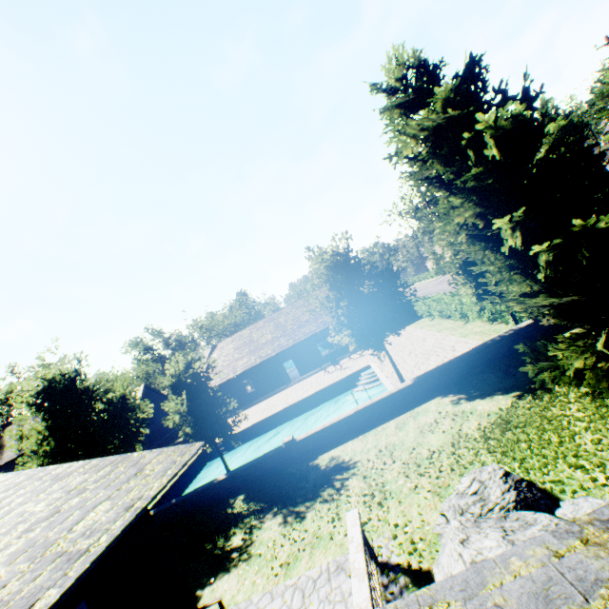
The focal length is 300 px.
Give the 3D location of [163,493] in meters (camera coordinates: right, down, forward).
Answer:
(-8.32, 11.12, 17.92)

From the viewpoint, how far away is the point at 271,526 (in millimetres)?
9211

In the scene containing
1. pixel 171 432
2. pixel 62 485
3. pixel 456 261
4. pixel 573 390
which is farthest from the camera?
pixel 171 432

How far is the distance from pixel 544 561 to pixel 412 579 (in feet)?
16.3

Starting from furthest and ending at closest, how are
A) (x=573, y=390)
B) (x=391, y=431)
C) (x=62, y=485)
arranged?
(x=391, y=431) → (x=573, y=390) → (x=62, y=485)

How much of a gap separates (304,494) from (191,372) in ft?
23.6

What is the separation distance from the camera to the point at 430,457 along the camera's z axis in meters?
8.43

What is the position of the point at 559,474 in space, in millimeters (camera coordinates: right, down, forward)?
(5011, 3332, 5973)

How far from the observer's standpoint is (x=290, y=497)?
10281 millimetres

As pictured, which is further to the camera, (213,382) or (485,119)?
(213,382)

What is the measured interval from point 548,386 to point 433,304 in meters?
16.2

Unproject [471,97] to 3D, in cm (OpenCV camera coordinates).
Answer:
(392, -486, 716)

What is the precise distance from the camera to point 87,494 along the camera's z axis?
6.08 m

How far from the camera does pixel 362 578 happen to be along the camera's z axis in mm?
4691

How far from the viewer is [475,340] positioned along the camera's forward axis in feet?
52.0

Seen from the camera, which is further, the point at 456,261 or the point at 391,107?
the point at 456,261

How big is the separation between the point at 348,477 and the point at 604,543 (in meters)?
8.88

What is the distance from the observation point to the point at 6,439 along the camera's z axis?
1531 inches

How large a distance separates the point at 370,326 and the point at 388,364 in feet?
25.2

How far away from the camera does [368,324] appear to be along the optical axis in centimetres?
1330

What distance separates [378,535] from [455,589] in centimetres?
593

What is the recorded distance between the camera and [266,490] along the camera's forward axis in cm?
1153

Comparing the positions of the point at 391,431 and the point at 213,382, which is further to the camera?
the point at 213,382
